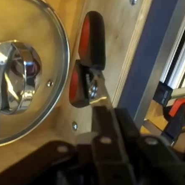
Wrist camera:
How far do you reckon pixel x=150, y=42 is from pixel x=31, y=4? Use centimetres. Round it. Digits only. 13
How far is pixel x=124, y=61 from me, looking through this camera? Use centimetres. Round it. Digits only. 34
Quick one: depth of pixel x=36, y=65? Use centimetres. Round it. Digits only. 30
What depth does the camera see pixel x=8, y=97 at? Use centimetres. Round it. Digits only. 30
